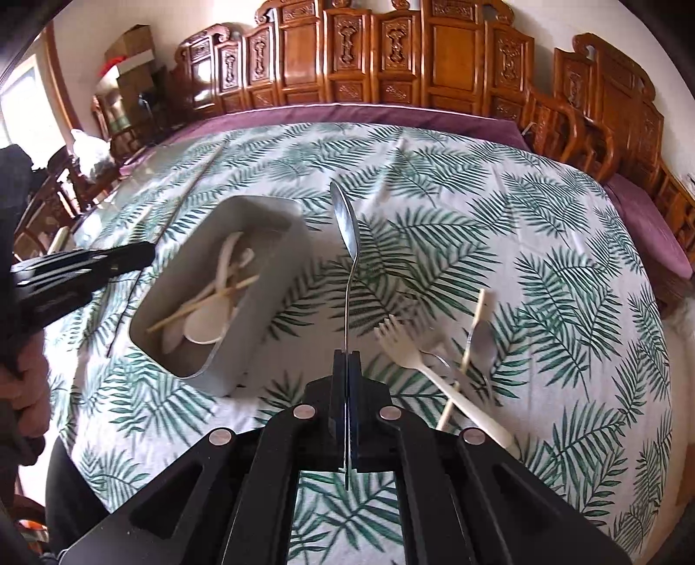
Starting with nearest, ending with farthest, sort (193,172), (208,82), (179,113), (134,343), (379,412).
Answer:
(379,412), (134,343), (193,172), (208,82), (179,113)

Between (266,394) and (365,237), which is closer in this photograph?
(266,394)

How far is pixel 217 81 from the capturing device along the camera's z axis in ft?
3.490

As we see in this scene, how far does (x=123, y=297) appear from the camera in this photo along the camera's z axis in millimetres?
293

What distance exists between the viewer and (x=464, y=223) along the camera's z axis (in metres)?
0.305

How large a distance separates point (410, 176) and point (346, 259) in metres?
0.194

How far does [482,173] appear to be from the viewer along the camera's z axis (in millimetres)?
374

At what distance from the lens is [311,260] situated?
0.954 ft

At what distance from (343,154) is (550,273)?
0.378 m

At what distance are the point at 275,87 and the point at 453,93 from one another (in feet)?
2.842

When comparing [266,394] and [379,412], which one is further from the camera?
[266,394]

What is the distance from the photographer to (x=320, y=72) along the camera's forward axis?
0.925 m

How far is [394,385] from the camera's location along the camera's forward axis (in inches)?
8.09

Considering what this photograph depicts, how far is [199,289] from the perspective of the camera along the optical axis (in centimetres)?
28.1

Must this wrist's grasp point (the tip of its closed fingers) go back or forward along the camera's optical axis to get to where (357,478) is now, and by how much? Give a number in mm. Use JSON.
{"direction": "forward", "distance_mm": 36}

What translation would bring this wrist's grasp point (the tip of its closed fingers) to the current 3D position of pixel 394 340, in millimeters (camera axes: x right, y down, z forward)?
(41, 4, 99)

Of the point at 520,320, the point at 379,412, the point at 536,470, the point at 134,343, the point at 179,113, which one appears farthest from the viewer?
the point at 179,113

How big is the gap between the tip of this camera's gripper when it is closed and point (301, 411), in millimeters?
52

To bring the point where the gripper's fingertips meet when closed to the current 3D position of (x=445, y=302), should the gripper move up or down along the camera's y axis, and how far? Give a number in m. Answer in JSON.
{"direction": "up", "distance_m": 0.028}

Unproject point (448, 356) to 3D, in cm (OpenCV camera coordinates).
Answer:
(8.8, 5.4, 21.4)

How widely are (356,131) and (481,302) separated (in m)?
0.451

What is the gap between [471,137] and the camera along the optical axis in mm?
695

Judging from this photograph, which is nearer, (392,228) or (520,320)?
(520,320)

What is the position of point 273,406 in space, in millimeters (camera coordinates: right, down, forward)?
(-61, 93, 203)

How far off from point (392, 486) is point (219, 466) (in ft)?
0.520

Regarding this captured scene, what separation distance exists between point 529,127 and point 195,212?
3.645 feet

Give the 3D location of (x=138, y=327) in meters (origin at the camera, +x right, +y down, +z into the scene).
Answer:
(-0.207, 0.033, 0.207)
